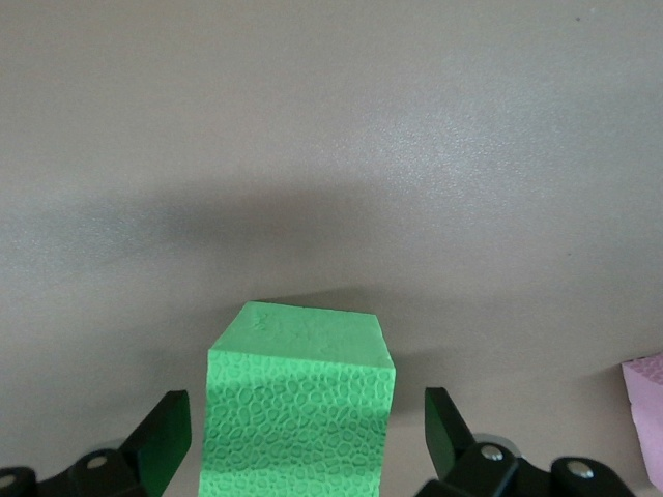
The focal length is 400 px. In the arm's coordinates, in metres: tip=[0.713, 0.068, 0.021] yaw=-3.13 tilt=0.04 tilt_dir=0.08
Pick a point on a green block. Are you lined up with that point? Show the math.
Green block: pixel (300, 377)
Where the gripper would land: (307, 396)
Error right in the image ≈ 0.001 m
Error up in the image ≈ 0.024 m
Image right, in the arm's axes = (cos(yaw), sin(yaw)) = (cos(-3.13), sin(-3.13)) = (-1.000, -0.012)
Image up, in the arm's axes = (-sin(yaw), cos(yaw)) = (0.012, -1.000)
Move = error right × image right + error up × image up = 0.001 × (-1.000, -0.012) + 0.024 × (0.012, -1.000) = (-0.001, -0.024) m
Goal = tip + move = (0.713, 0.068) + (-0.001, -0.024) = (0.712, 0.044) m
Distance to move = √((-0.001)² + (-0.024)²) = 0.024 m
Lined up (within 0.02 m)? 0.024 ≥ 0.02, so no
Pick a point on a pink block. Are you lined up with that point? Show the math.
Pink block: pixel (643, 373)
Where the gripper would land: (307, 396)
Error right in the image ≈ 0.146 m
Error up in the image ≈ 0.002 m
Image right, in the arm's axes = (cos(yaw), sin(yaw)) = (cos(-3.13), sin(-3.13)) = (-1.000, -0.012)
Image up, in the arm's axes = (-sin(yaw), cos(yaw)) = (0.012, -1.000)
Move = error right × image right + error up × image up = 0.146 × (-1.000, -0.012) + 0.002 × (0.012, -1.000) = (-0.146, -0.004) m
Goal = tip + move = (0.713, 0.068) + (-0.146, -0.004) = (0.567, 0.064) m
Distance to move = √((-0.146)² + (-0.004)²) = 0.146 m
Lined up (within 0.02 m)? 0.146 ≥ 0.02, so no
